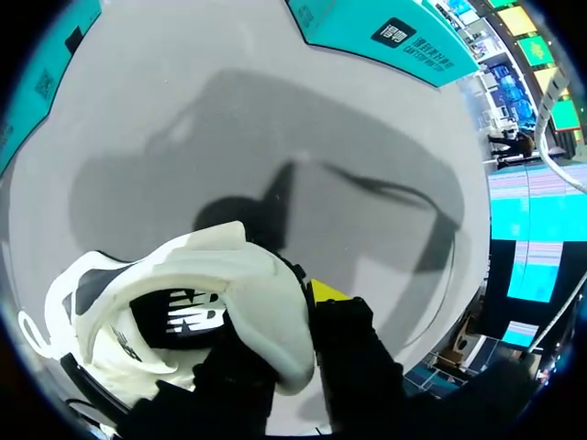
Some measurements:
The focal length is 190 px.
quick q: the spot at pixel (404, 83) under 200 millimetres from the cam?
no

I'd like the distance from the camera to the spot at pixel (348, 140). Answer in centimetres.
20.3 centimetres

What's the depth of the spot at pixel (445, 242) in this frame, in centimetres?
27.8 centimetres

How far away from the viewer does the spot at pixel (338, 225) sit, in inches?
7.7 inches

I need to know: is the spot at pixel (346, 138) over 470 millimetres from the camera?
no

